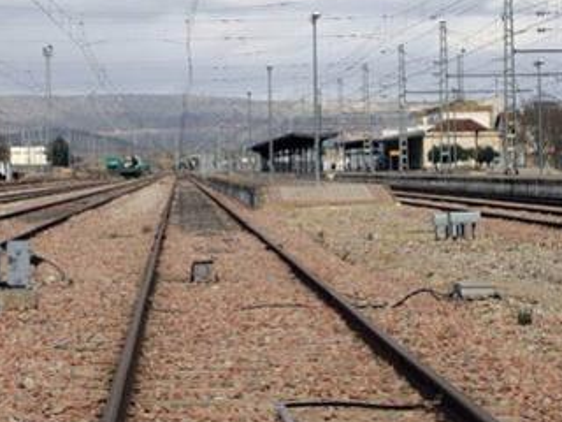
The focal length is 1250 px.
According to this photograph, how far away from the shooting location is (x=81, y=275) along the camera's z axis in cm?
2070

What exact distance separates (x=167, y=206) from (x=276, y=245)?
86.8 feet

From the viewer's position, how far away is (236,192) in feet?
205

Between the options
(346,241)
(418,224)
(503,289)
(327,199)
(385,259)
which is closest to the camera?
(503,289)

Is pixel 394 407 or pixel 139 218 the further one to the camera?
pixel 139 218

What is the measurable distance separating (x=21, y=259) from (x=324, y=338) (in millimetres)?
4818

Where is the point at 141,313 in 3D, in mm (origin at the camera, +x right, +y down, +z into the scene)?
(-1597, 1175, 14263)

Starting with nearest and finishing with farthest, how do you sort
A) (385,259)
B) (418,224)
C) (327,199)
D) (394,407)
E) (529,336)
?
(394,407), (529,336), (385,259), (418,224), (327,199)

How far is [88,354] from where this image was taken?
12.1 m

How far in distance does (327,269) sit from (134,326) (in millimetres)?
8642

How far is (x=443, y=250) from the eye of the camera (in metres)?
26.1

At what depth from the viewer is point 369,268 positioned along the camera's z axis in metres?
22.5

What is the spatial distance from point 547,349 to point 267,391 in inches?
139

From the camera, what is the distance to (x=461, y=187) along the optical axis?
71.6 m

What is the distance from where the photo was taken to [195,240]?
1194 inches

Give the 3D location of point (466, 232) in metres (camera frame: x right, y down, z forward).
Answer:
(4.39, 0.52, 29.90)

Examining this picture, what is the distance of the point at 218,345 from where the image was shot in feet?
41.4

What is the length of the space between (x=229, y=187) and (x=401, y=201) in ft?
54.5

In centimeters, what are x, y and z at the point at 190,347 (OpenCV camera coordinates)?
(-91, 137, 1257)

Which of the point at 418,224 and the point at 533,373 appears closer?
the point at 533,373

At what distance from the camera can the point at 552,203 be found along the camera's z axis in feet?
156

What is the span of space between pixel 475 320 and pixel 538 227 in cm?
1859

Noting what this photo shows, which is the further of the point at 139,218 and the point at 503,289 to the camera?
the point at 139,218
